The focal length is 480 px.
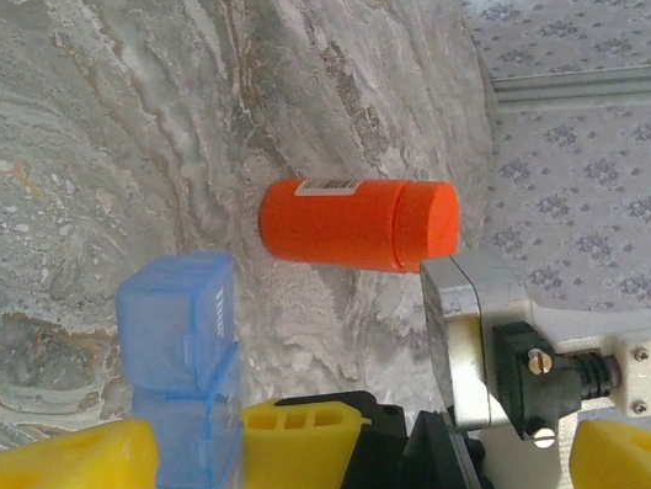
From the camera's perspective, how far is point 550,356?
102 mm

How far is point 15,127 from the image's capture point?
0.181 meters

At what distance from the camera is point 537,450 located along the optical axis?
12.1cm

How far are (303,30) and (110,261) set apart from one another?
0.650 ft

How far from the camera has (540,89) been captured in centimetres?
76.5

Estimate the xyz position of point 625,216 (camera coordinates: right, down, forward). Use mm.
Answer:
(448, -43, 690)

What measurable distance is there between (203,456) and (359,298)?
301 millimetres

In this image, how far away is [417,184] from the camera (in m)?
0.258

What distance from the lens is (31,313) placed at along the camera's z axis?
7.45 inches

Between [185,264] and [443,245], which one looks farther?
[443,245]

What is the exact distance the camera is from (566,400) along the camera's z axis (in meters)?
0.103

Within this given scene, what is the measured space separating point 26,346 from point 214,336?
10.6cm

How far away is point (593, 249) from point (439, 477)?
682 millimetres

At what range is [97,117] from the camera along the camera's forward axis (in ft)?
0.682

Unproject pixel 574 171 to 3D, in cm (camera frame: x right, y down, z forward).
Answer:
(39.1, -11.4, 73.8)

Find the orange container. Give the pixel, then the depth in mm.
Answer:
[357, 222], 260 mm

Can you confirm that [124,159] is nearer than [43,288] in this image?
No

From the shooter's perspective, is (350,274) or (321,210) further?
(350,274)
